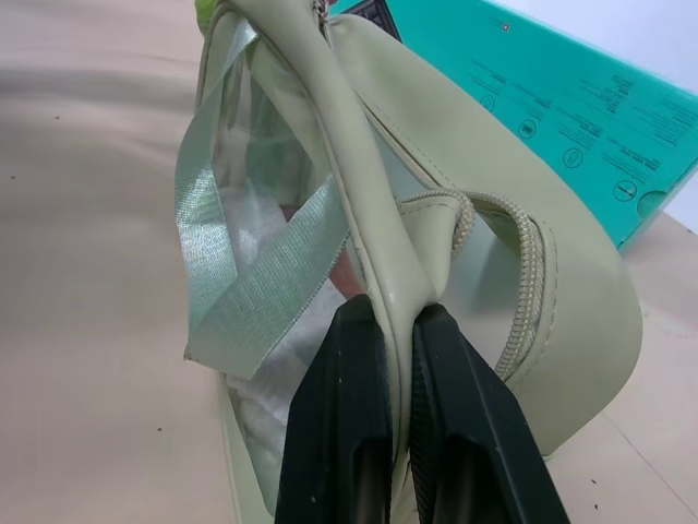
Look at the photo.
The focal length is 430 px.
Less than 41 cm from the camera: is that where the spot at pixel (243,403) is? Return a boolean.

True

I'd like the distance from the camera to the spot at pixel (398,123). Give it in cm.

Close to 14.1 cm.

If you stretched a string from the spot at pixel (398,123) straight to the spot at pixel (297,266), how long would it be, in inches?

2.6 in

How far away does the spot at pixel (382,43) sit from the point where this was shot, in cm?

About 15.8 cm.

